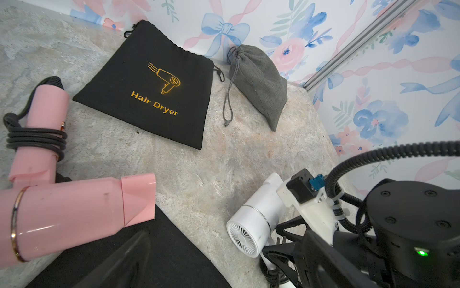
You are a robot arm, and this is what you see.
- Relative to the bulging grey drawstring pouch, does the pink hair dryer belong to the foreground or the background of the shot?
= the foreground
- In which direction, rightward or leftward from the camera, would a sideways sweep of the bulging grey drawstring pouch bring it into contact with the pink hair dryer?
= leftward
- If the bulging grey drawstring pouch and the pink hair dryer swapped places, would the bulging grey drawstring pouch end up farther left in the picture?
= yes
